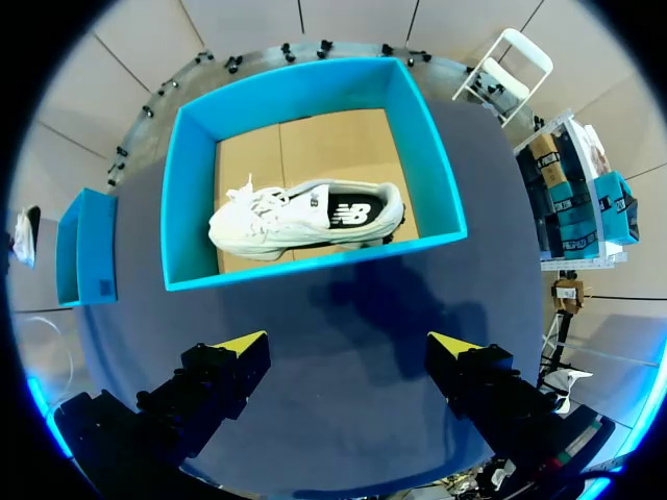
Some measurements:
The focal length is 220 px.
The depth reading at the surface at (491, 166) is 37 cm.
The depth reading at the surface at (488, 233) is 36 cm.
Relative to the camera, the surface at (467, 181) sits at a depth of 37 cm.
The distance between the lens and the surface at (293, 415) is 33 cm.
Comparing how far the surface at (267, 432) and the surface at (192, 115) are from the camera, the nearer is the surface at (192, 115).
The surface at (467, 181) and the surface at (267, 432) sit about 66 cm from each other.
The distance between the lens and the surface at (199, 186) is 30 cm.
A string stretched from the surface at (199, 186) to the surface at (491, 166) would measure 58 cm.
